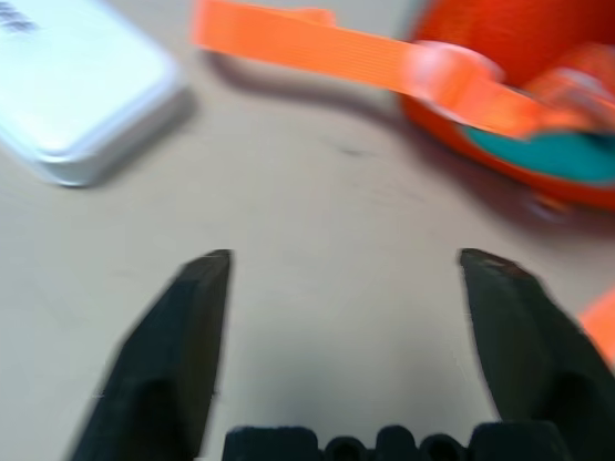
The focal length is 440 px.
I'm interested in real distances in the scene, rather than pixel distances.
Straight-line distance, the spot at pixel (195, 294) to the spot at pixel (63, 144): 15 centimetres.
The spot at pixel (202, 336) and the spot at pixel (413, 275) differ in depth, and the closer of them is the spot at pixel (202, 336).
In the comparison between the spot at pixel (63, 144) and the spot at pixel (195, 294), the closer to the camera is the spot at pixel (195, 294).
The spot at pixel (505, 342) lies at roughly 10 centimetres from the camera.
